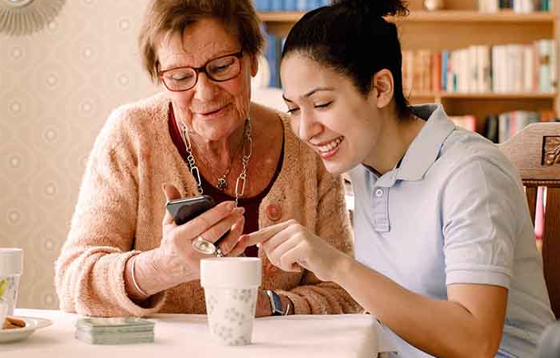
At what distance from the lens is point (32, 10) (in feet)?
11.2

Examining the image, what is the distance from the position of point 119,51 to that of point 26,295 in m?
0.96

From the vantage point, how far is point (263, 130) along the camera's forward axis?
2.05m

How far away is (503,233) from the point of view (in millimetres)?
1438

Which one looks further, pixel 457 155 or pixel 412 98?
pixel 412 98

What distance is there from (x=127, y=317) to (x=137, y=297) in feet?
0.18

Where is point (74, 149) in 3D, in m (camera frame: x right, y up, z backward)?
(-0.76, 0.11, -3.37)

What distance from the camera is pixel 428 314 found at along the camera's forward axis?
1367 mm

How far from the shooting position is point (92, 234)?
1.80m

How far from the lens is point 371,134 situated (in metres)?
1.66

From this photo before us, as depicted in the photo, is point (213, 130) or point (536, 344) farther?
point (213, 130)

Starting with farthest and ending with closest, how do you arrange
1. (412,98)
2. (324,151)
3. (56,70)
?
1. (412,98)
2. (56,70)
3. (324,151)

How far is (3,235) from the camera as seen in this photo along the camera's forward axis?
337 centimetres

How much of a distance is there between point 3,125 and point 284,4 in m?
2.38

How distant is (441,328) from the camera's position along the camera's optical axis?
136 cm

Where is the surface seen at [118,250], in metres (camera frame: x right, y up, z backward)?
(-0.31, -0.14, -1.77)

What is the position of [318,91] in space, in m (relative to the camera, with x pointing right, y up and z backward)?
(0.07, 0.15, -1.63)

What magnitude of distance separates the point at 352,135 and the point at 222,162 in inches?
16.9

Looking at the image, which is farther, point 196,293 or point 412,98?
point 412,98

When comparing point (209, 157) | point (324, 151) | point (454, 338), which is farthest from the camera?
point (209, 157)

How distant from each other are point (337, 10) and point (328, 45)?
0.08 m

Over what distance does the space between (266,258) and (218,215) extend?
421mm

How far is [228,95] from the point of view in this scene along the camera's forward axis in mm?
1889
